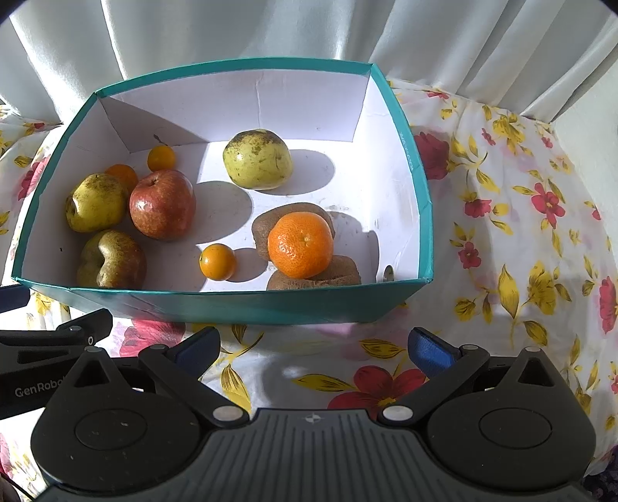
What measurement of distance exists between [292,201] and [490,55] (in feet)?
1.168

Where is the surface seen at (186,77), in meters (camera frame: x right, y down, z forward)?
(-0.117, -0.168, 0.208)

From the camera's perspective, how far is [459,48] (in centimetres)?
27.3

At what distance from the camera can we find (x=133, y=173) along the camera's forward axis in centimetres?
24.2

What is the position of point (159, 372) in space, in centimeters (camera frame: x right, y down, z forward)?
(-4.3, 3.2, 6.9)

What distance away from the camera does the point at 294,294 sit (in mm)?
137

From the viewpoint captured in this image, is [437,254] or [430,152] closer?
[437,254]

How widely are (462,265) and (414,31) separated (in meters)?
0.294

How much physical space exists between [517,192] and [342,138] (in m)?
0.238

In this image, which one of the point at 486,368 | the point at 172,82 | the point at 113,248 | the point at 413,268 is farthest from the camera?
the point at 172,82

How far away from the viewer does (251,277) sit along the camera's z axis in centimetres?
24.1

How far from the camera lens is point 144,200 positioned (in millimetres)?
200

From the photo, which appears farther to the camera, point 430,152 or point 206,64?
point 430,152

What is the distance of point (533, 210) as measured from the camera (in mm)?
293

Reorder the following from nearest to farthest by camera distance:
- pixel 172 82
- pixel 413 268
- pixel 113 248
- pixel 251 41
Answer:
pixel 413 268 < pixel 113 248 < pixel 172 82 < pixel 251 41

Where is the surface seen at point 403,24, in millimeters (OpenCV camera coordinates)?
(111, -291, 255)

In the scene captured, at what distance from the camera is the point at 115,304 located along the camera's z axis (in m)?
0.148

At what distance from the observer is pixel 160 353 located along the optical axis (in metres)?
0.081

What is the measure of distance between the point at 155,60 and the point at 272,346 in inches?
14.71

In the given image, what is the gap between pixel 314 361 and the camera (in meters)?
0.219

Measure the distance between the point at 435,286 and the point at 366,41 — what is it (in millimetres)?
311

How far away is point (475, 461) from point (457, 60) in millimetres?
443
